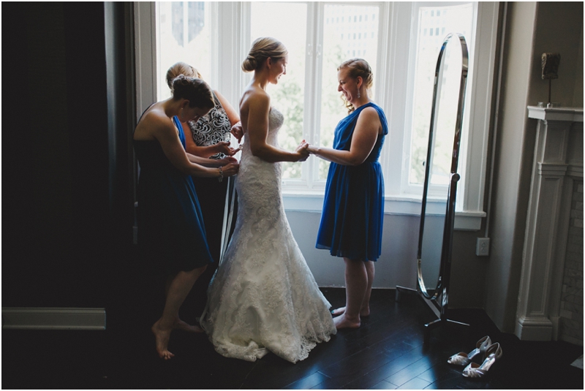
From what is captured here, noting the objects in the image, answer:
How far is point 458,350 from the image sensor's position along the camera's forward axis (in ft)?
9.02

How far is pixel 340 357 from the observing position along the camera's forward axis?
264cm

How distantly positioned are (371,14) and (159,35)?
1.35 meters

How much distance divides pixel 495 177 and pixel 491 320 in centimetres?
86

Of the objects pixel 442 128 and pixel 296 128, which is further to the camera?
pixel 296 128

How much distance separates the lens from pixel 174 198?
8.43 ft

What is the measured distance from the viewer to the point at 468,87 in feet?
10.5

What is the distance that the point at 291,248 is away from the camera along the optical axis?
2.77 m

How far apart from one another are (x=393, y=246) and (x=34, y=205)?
2.19 m

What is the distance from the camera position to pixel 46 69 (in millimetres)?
2676

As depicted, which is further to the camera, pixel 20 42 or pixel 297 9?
pixel 297 9

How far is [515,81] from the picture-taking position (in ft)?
9.78

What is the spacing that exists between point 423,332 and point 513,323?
0.51 meters

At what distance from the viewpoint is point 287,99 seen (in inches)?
138

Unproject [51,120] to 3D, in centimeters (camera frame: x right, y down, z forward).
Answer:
(-124, -39, 273)

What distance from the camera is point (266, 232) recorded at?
2715 millimetres

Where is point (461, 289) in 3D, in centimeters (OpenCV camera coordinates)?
(107, 60, 336)

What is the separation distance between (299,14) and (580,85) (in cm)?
170

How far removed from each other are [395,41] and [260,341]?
2.05 m

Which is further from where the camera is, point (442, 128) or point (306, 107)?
point (306, 107)

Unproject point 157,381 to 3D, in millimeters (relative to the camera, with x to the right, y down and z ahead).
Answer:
(-601, 831, 2359)
